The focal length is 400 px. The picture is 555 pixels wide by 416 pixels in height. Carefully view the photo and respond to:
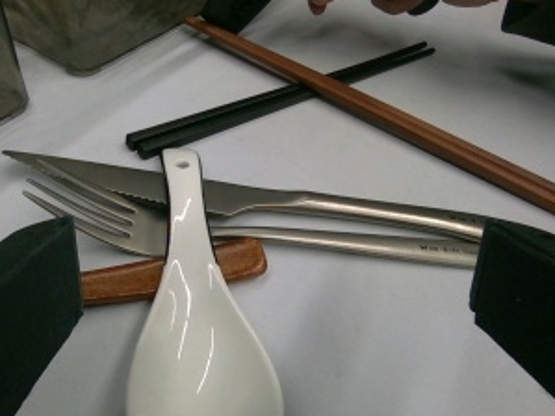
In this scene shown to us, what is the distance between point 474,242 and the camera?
7.44 inches

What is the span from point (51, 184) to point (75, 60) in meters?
0.081

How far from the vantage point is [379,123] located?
0.767 ft

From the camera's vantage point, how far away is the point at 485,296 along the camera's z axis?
0.277 ft

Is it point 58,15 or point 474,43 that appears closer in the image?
point 58,15

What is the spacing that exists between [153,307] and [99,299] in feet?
0.068

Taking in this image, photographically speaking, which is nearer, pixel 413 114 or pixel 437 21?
pixel 413 114

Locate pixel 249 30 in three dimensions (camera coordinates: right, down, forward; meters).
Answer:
(-0.020, -0.123, 0.277)

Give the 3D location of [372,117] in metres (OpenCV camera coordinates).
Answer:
(0.053, -0.051, 0.234)

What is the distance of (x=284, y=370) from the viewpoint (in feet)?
0.442

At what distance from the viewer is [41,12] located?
7.42 inches

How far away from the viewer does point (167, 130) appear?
0.621 ft

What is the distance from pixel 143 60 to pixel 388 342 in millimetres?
197

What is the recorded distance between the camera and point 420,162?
8.79 inches

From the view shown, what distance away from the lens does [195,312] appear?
0.129 m

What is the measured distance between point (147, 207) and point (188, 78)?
0.333 feet

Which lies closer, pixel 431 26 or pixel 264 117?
pixel 264 117

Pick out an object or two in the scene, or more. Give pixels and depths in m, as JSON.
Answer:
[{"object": "white ceramic spoon", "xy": [205, 344], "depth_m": 0.122}, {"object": "knife", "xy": [264, 201], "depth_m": 0.173}, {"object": "wooden spoon", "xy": [153, 275], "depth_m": 0.139}, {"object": "fork", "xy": [125, 225], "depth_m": 0.150}]
